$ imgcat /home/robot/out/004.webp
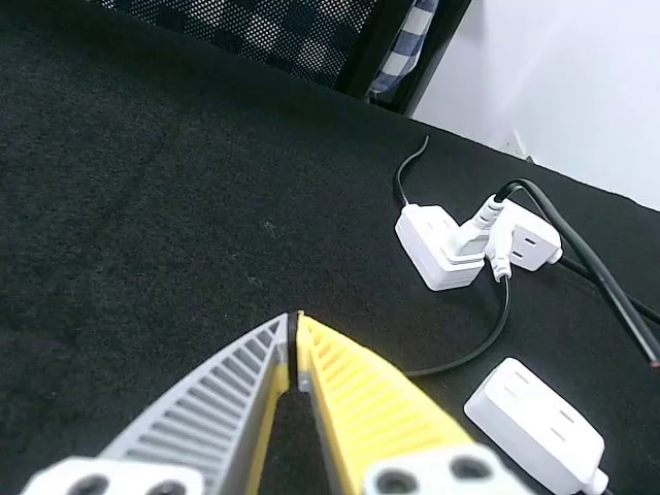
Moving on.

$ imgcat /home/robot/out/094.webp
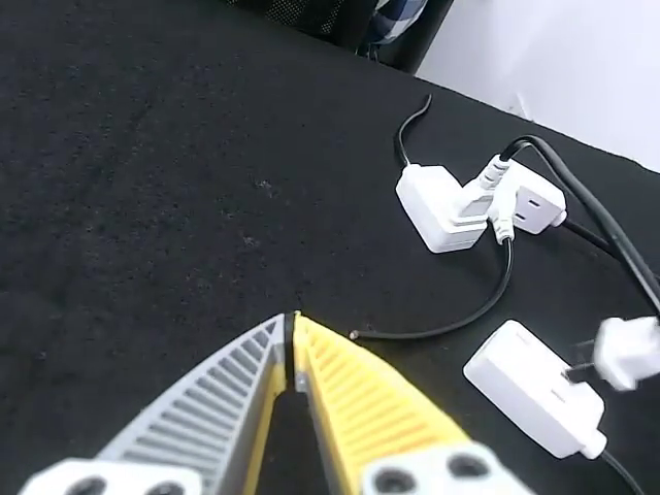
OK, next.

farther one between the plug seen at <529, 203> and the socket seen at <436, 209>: the plug
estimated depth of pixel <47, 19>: 26.2 cm
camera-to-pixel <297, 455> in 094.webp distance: 15.5 cm
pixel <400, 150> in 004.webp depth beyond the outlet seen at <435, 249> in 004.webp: 10.5 cm
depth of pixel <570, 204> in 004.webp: 38.2 cm
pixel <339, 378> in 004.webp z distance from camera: 10.5 cm
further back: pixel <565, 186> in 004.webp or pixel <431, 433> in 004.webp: pixel <565, 186> in 004.webp
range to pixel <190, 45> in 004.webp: 35.2 cm
